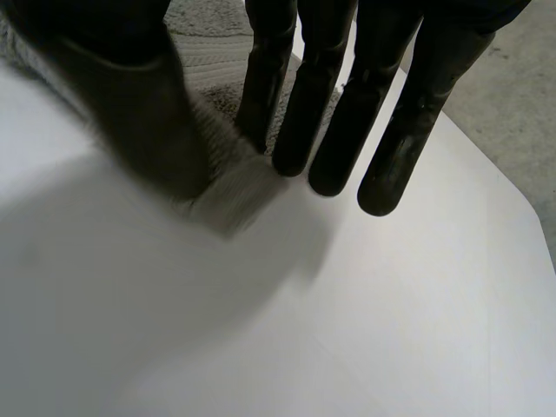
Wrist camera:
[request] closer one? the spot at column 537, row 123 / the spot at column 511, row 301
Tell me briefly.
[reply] the spot at column 511, row 301
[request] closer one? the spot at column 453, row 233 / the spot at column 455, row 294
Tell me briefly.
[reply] the spot at column 455, row 294
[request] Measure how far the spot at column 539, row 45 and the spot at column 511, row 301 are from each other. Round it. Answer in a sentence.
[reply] I'd say 40 centimeters.
